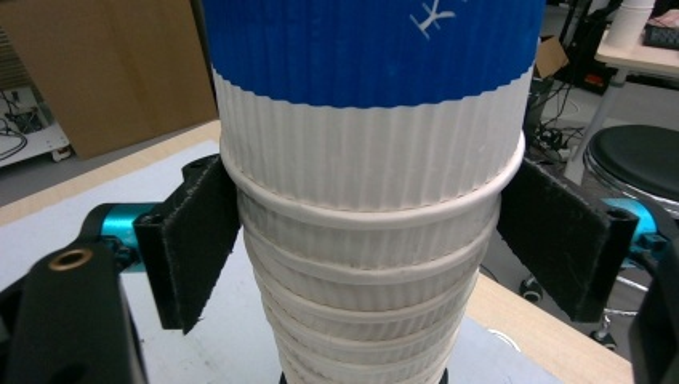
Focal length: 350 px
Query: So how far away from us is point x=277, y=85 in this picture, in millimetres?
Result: 57 millimetres.
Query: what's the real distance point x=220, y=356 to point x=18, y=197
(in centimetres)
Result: 179.7 centimetres.
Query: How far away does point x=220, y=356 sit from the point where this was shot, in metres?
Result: 0.330 metres.
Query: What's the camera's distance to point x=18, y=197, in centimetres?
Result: 154.3 centimetres.
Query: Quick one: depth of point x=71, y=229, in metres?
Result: 0.464 metres.
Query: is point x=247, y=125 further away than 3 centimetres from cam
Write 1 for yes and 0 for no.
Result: 1
